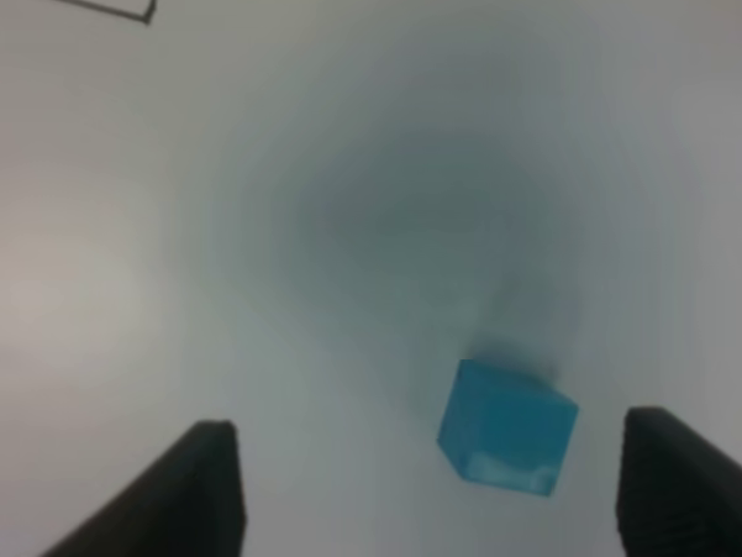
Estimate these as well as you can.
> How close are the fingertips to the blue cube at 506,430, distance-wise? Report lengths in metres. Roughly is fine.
Roughly 0.18 metres
